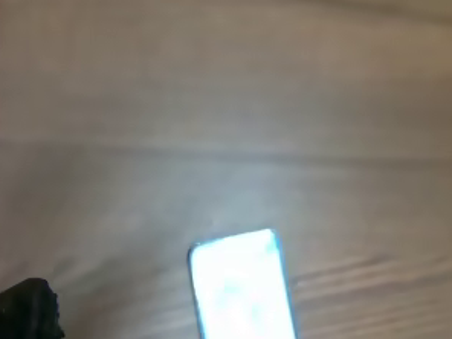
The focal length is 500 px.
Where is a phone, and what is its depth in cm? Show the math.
Position in the image: (249, 321)
Opposite edges: (200, 331), (291, 314)
Apparent size = sqrt((291 - 200)**2 + (331 - 314)**2) = 93 px
Physical size ~ 7.5 cm
Depth = focal length * physical size / apparent size = 500 * 7.5 / 93 = 40.3 cm
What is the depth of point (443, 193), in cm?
50.2
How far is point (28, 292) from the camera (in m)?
0.087
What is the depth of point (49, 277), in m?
0.371
